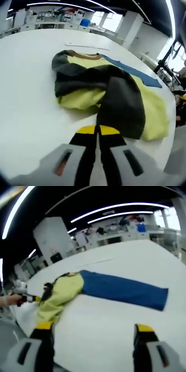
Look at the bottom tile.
Q1. How far is the table seen at column 120, row 318 from me, looking through this camera, in inches?
A1. Its depth is about 6.9 in.

Q2. Which is closer to where the photo was taken from, the garment seen at column 59, row 292 or point column 128, row 228?
A2. The garment seen at column 59, row 292 is closer to the camera.

Q3. How far away does point column 99, row 241 sit from the point where this was shot, in inches?
A3. The camera is 98.2 in from point column 99, row 241.

Q4. What is the distance between point column 55, row 266 and the garment seen at column 59, row 292, measured point to point, in inches?
A4. About 32.1 in, straight-line.

